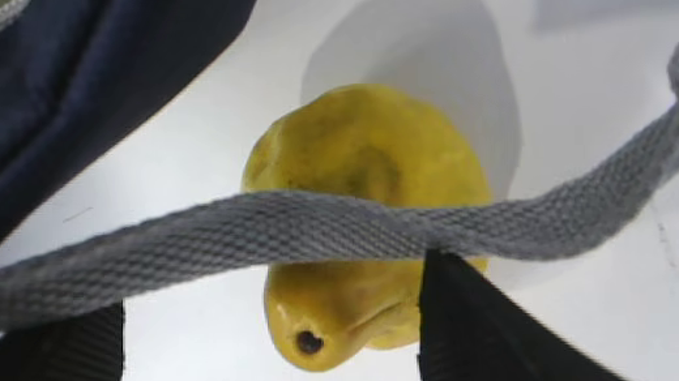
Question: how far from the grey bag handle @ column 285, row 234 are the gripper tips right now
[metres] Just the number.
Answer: 0.019

